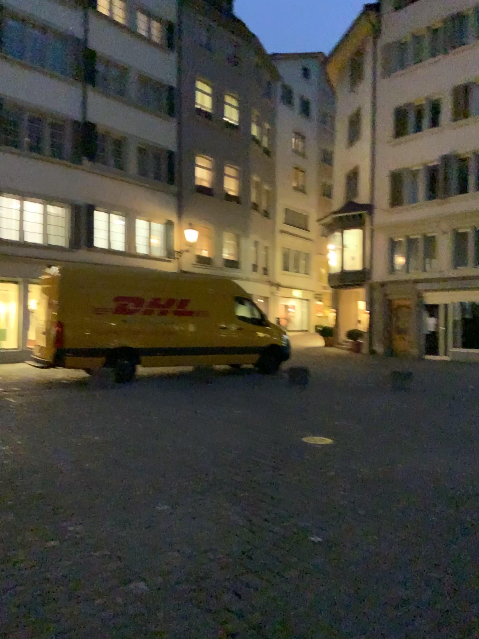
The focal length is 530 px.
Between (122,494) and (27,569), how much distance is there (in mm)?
1193

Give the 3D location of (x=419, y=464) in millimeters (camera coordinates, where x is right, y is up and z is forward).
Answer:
(1620, -1360, 4742)

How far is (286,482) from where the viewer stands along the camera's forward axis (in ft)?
14.1

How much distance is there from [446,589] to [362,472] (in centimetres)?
195

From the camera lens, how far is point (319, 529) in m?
3.34

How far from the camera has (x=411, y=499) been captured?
12.6ft

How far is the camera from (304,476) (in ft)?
14.5

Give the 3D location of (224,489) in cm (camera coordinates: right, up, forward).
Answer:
(-11, -137, 411)

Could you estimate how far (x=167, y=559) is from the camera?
9.55ft

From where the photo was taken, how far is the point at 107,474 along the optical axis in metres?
4.43

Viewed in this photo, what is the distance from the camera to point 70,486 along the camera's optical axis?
412 centimetres

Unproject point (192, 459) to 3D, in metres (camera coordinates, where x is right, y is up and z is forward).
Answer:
(-0.43, -1.36, 4.91)

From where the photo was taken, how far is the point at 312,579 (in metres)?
2.70

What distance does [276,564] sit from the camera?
2863 mm
